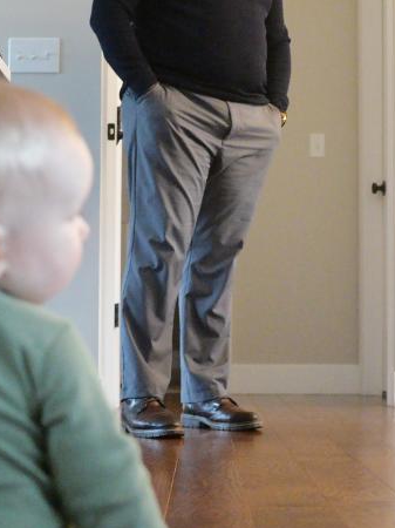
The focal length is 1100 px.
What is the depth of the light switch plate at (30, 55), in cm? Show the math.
Endpoints: (6, 55), (61, 55)
True size: about 16.0 cm
Apparent size = 61 - 6 = 55 px
Distance from the camera = focal length * true size / apparent size = 1100 * 16.0 / 55 = 320.0 cm
